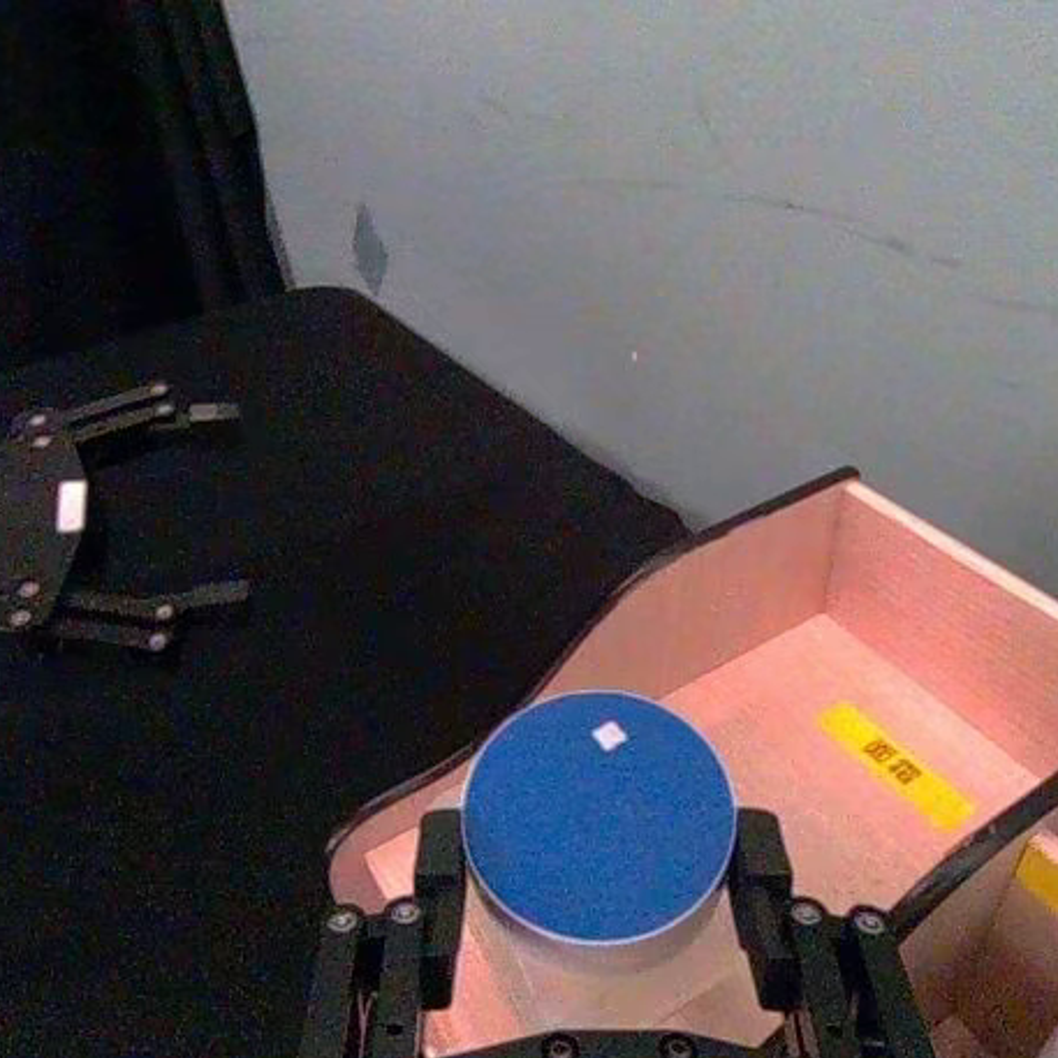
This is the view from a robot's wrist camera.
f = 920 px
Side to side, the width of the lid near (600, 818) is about 4.6 centimeters.
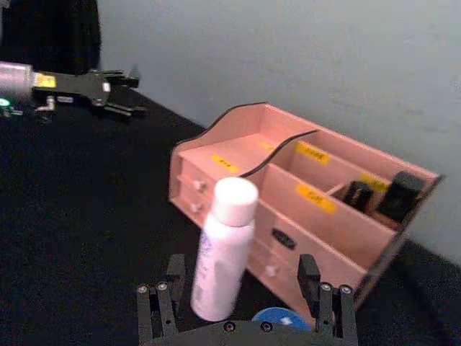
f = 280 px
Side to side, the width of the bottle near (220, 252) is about 4.2 centimeters.
